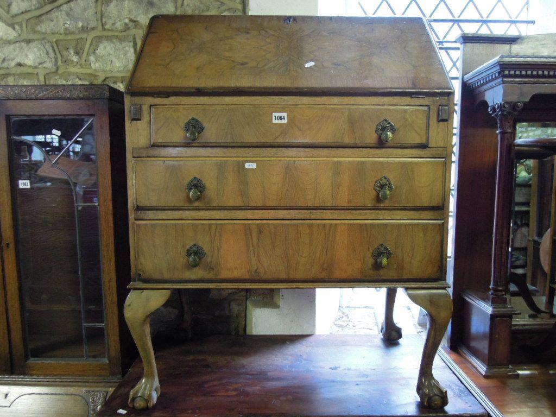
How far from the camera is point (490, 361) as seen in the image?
1.70 meters

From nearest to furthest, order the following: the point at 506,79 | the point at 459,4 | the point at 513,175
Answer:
the point at 506,79 < the point at 513,175 < the point at 459,4

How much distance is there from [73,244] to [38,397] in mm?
686

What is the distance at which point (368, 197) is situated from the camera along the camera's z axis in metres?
1.29

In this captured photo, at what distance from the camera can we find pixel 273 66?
1334 mm

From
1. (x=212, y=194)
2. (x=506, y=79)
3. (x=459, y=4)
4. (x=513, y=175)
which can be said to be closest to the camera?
(x=212, y=194)

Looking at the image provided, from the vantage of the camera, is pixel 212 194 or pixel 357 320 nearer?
pixel 212 194

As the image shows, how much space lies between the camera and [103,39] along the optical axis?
1.92 meters

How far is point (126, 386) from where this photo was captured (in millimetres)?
1527

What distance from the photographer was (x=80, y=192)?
1.60 m

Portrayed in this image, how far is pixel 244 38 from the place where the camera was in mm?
1415

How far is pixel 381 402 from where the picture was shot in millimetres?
1440

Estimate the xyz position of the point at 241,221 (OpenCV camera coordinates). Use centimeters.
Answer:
(-13, 5, 130)

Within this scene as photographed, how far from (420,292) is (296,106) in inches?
31.4

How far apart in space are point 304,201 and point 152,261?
58cm

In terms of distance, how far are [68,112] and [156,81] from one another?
51 cm

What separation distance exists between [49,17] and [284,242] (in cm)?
175

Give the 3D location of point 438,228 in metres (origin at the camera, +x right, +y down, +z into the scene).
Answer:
(0.57, 0.07, 1.30)

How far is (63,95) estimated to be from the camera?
4.93 feet

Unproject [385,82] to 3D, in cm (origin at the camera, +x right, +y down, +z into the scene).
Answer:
(37, -44, 128)

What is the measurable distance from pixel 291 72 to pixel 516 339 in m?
1.74

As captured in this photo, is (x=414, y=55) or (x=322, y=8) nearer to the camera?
(x=414, y=55)

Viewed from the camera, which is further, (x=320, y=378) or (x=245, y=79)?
(x=320, y=378)
